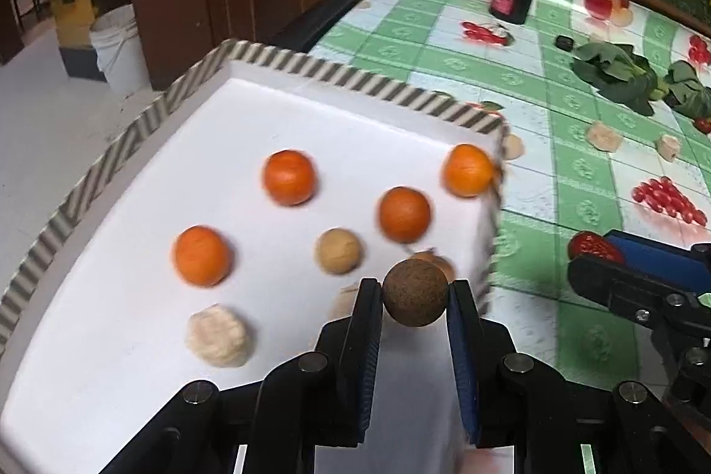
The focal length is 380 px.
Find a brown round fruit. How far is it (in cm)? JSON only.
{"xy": [415, 287], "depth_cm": 11.3}
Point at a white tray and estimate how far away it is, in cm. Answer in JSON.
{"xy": [247, 87], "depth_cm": 27.1}
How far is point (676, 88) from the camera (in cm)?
40.1
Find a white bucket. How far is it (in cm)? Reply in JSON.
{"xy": [114, 37], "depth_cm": 115.5}
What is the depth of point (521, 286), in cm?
21.2
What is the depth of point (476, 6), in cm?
49.1
